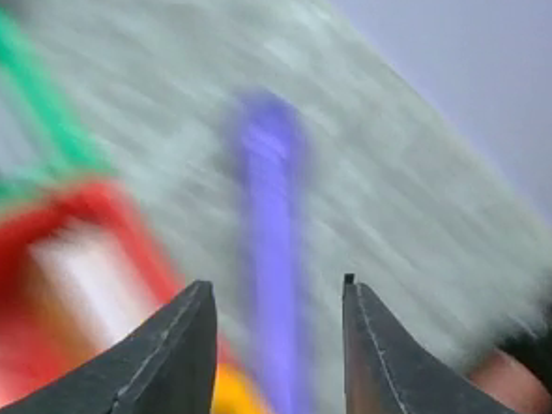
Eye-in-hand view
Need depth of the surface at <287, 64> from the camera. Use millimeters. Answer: 561 millimeters.
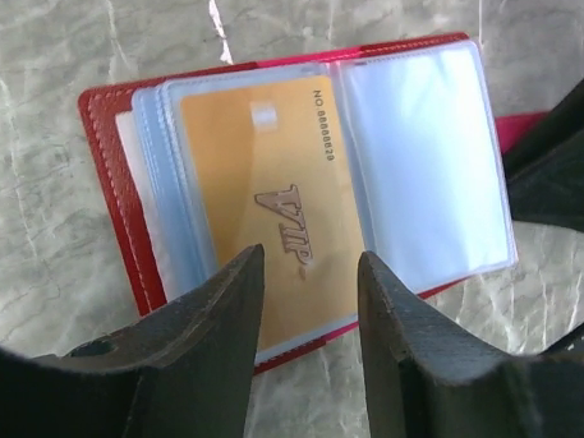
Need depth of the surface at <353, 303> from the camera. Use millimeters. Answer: 183 millimeters.
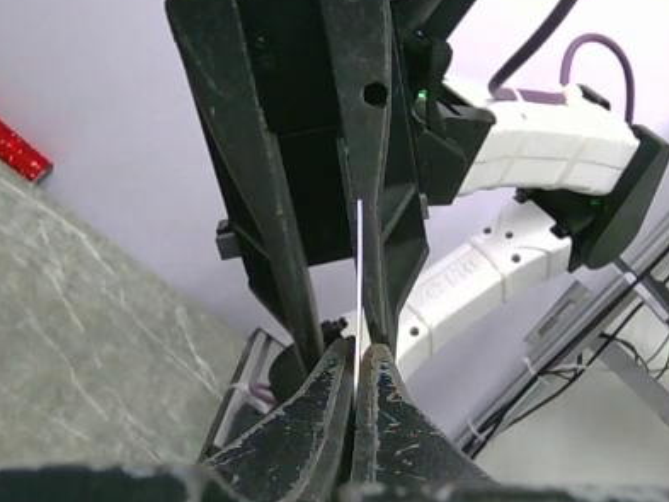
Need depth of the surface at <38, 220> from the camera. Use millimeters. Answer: 694 millimeters.
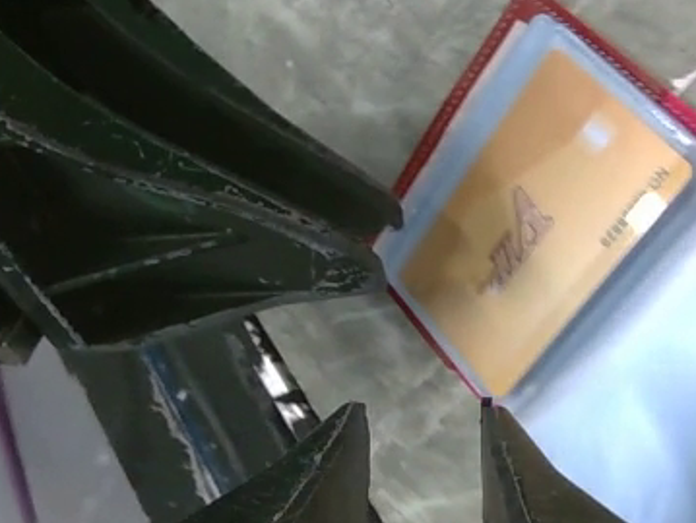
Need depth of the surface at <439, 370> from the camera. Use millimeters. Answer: 247 millimeters.
